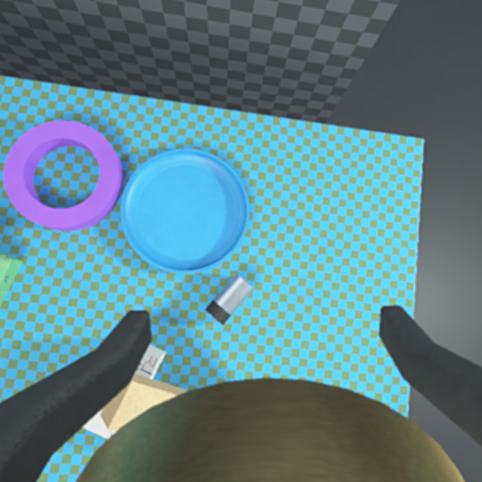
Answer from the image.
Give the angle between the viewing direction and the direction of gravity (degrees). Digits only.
8
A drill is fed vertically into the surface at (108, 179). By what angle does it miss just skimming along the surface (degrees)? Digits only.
90
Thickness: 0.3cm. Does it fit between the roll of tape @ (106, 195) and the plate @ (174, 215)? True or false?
true
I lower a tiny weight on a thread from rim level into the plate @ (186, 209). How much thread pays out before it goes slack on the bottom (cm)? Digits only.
1.0
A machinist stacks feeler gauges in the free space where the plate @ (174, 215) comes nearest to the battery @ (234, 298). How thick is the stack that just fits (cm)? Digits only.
1.9
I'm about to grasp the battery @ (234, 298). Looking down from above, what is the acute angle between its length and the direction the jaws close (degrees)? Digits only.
48
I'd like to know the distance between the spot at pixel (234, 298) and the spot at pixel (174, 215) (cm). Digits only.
11.4
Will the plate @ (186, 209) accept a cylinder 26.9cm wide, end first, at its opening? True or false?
false
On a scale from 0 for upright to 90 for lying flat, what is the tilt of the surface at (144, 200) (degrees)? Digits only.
89
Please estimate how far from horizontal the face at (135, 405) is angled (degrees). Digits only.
31
